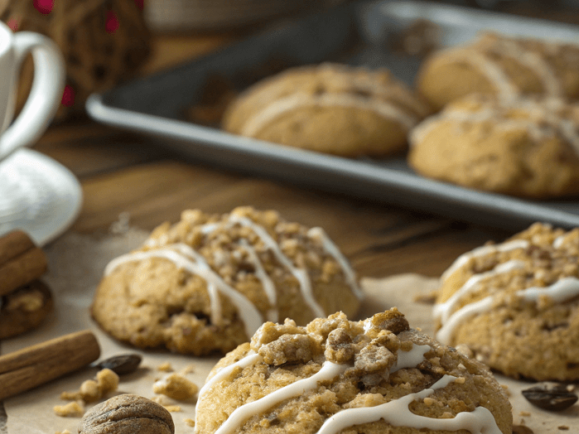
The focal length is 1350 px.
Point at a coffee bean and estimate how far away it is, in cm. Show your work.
Location: (551, 396)
Opposite edges: (521, 392), (578, 398)
Span in the image = sqrt((578 - 521)**2 + (398 - 392)**2) = 57 px
Actual span ~ 1.4 cm
Distance from the camera = focal length * actual span / span in the image = 1350 * 1.4 / 57 = 33.2 cm
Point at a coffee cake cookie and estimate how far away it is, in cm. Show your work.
Location: (353, 411)
Opposite edges: (198, 402), (511, 418)
Span in the image = sqrt((511 - 198)**2 + (418 - 402)**2) = 313 px
Actual span ~ 7.2 cm
Distance from the camera = focal length * actual span / span in the image = 1350 * 7.2 / 313 = 31.1 cm
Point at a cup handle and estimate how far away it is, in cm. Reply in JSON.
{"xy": [38, 93], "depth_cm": 44.4}
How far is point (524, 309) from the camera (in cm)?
35.7
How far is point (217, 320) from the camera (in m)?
0.369
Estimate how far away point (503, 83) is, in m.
0.557
